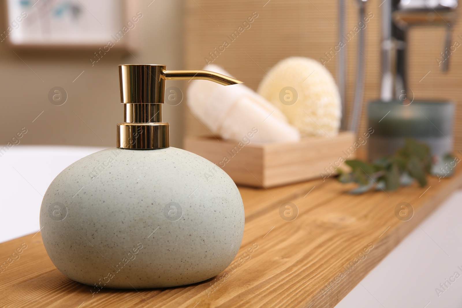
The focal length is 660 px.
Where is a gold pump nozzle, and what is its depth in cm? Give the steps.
Position in the image: (150, 102)
Edges: (117, 146), (181, 70)
Span in pixels = √((181 - 117)² + (146 - 70)²) = 99 px
True span ≈ 6.3 cm
Distance from the camera = focal length · true span / span in pixels = 660 · 6.3 / 99 = 42.0 cm
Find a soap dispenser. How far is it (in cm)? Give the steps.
Position in the image: (143, 201)
Edges: (115, 287), (186, 71)
Span in pixels = √((186 - 115)² + (287 - 71)²) = 227 px
True span ≈ 14.0 cm
Distance from the camera = focal length · true span / span in pixels = 660 · 14.0 / 227 = 40.7 cm
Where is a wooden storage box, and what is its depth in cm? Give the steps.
Position in the image: (275, 158)
Edges: (186, 149), (354, 156)
Span in pixels = √((354 - 186)² + (156 - 149)²) = 168 px
True span ≈ 17.1 cm
Distance from the camera = focal length · true span / span in pixels = 660 · 17.1 / 168 = 67.2 cm
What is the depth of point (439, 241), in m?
0.562
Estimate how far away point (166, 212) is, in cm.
40.3
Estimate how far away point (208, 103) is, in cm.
67.0
